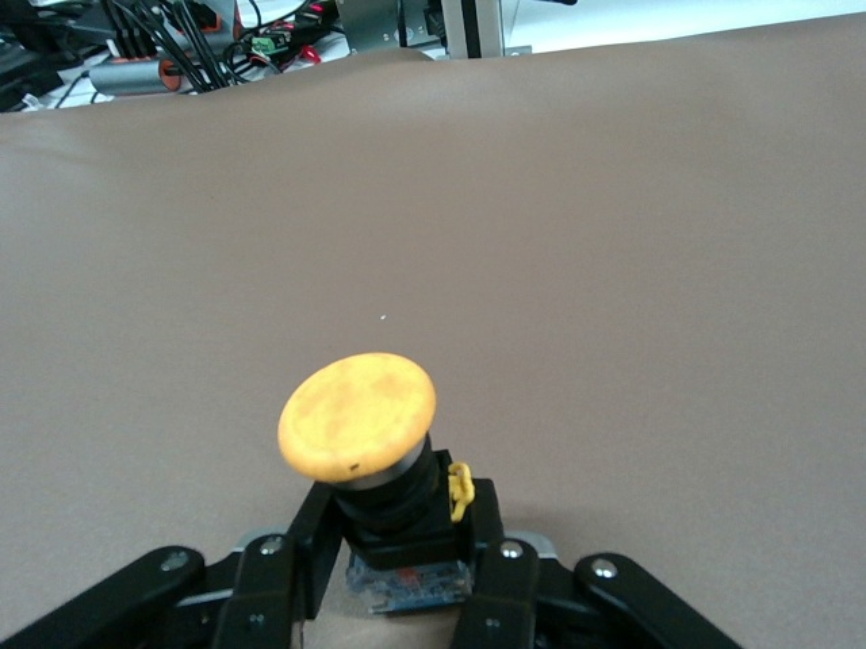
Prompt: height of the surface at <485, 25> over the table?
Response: Its height is 0.032 m.

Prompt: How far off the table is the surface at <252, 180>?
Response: It's 0.000 m up.

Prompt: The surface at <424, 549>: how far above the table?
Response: It's 0.039 m up.

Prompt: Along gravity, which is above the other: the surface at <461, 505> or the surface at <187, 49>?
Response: It's the surface at <461, 505>.

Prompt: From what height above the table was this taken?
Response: The camera is at 0.171 m.

